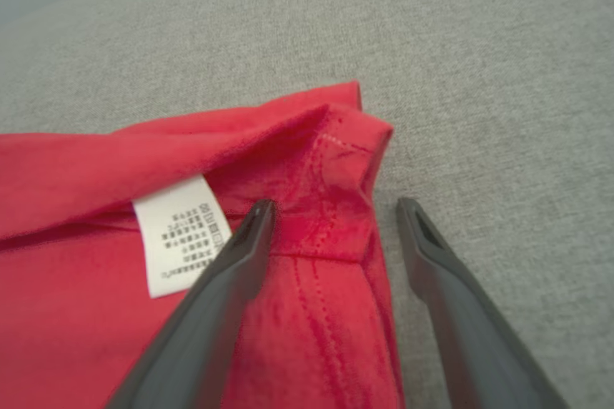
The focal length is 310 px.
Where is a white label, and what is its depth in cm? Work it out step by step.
Pixel: (179, 233)
Opposite edges: (144, 250), (226, 218)
Size in pixels = √((226 - 144)² + (250 - 218)²) = 88 px
Real size ≈ 2.9 cm
Depth = focal length × real size / size in pixels = 310 × 2.9 / 88 = 10.2 cm
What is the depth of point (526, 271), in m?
0.085
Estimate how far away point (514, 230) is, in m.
0.091
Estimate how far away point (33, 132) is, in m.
0.157
